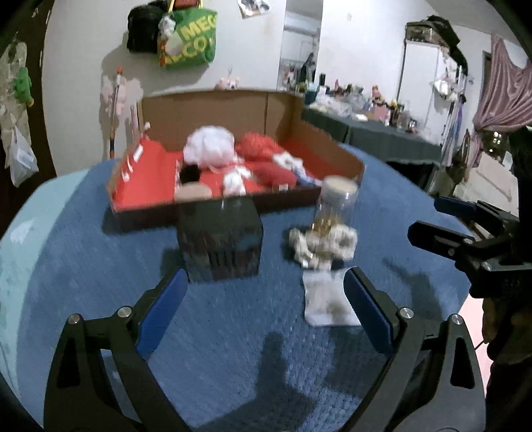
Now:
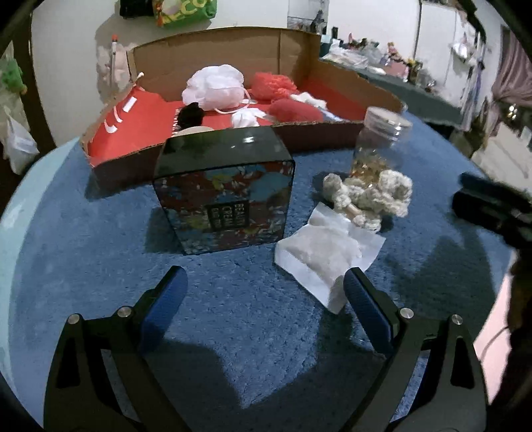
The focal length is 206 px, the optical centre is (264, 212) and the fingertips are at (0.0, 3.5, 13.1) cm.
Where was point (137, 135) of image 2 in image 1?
[146, 185]
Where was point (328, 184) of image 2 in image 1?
[292, 237]
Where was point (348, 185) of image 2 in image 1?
[307, 237]
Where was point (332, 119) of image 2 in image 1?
[305, 180]
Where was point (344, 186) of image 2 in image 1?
[304, 238]
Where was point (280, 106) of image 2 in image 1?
[263, 169]
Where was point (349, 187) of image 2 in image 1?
[308, 238]
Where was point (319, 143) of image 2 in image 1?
[290, 203]
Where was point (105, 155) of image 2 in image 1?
[123, 201]
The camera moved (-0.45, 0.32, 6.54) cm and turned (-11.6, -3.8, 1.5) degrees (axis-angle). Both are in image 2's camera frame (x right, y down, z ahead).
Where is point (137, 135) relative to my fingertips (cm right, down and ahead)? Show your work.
Same point in image 1: (146, 185)
Lens distortion: too large to triangulate
Estimated depth ≈ 20.8 cm
Right of the camera ≈ -15.9 cm
Down from the camera ≈ -9.5 cm
Offset = (right, down, depth) - fingertips = (-15.9, -9.5, 20.8) - (0.0, 3.5, 13.1) = (-15.9, -13.0, 7.7) cm
Between the fingers? no
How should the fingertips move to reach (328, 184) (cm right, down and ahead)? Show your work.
Same point in image 1: (292, 237)
Lens distortion: too large to triangulate
Estimated depth ≈ 15.1 cm
Right of the camera ≈ 4.9 cm
Down from the camera ≈ -2.1 cm
Offset = (right, down, depth) - fingertips = (4.9, -2.1, 15.1) - (0.0, 3.5, 13.1) = (4.9, -5.6, 2.0) cm
Between the fingers? no
